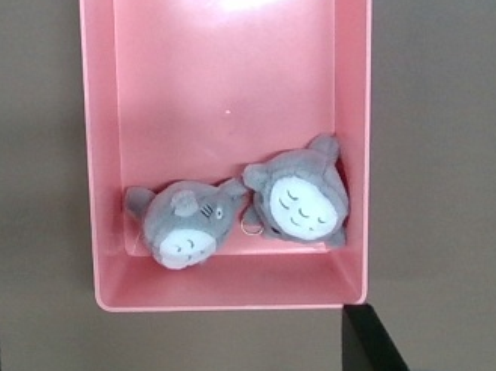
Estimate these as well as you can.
**Question:** Can you estimate how wide the small grey plush toy located at (300, 202) actually is? Measure in mm. Roughly is fine.
**Answer:** 84 mm

**Question:** What's the z-distance of the pink bin from the camera? Measure in mm. Roughly is fine.
**Answer:** 584 mm

**Question:** How far does the camera sit from the small grey plush toy located at (300, 202)? Measure in mm. Roughly is fine.
**Answer:** 531 mm

